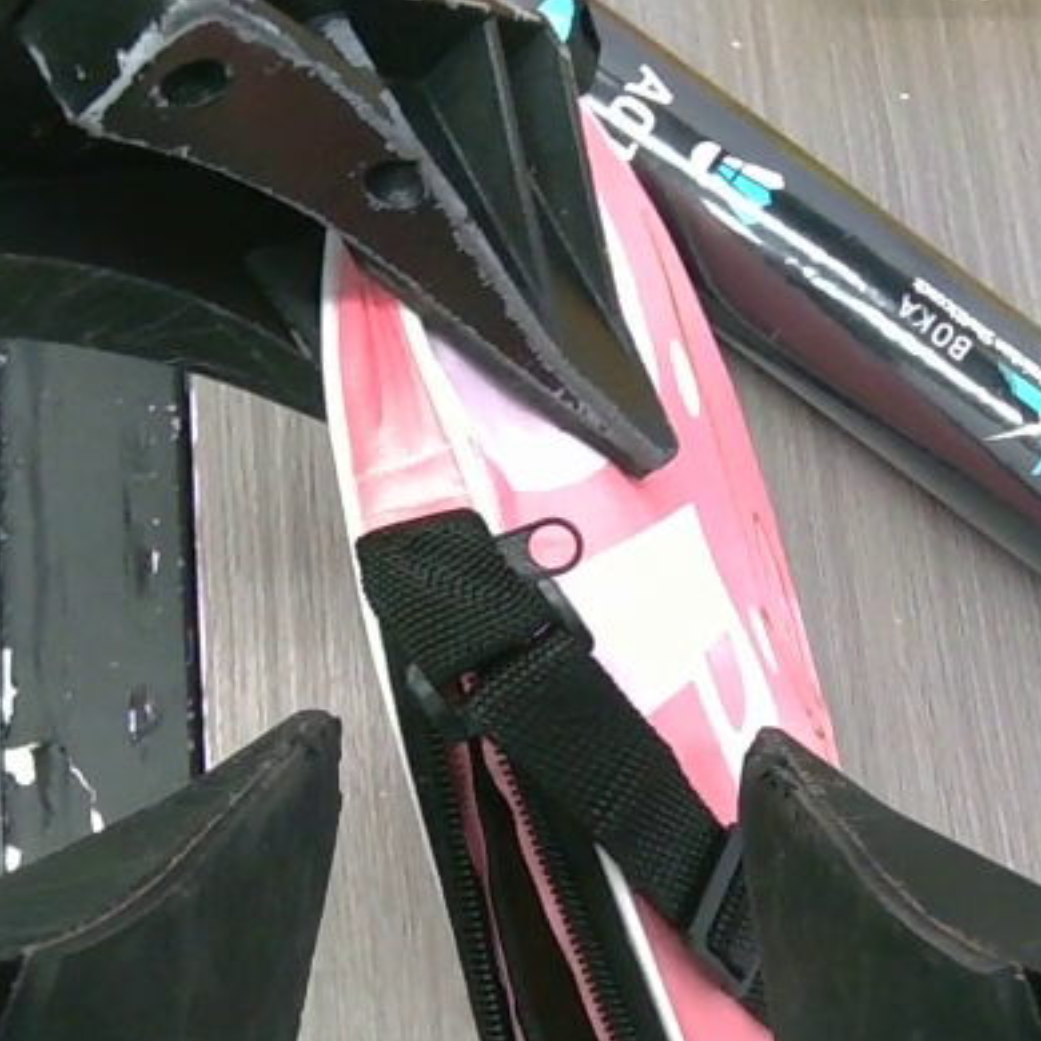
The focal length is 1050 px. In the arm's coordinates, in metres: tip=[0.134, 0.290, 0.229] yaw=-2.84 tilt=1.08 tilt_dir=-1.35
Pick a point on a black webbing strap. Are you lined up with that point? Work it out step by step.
Black webbing strap: at (463, 612)
Where the gripper would land if lowered vertically: (534, 744)
Offset right in the image ~ -0.011 m
Offset up in the image ~ 0.018 m
Image right, in the arm's axes = (cos(yaw), sin(yaw)) = (cos(-2.84), sin(-2.84)) = (-0.955, -0.297)
Image up, in the arm's axes = (-sin(yaw), cos(yaw)) = (0.297, -0.955)
Move = offset right * image right + offset up * image up = -0.011 * (-0.955, -0.297) + 0.018 * (0.297, -0.955) = (0.016, -0.014) m
Target = tip + move = (0.134, 0.290) + (0.016, -0.014) = (0.150, 0.276) m
Distance to move = sqrt(0.016**2 + (-0.014)**2) = 0.021 m
Lined up (within 0.02 m)? 0.021 >= 0.02, so no
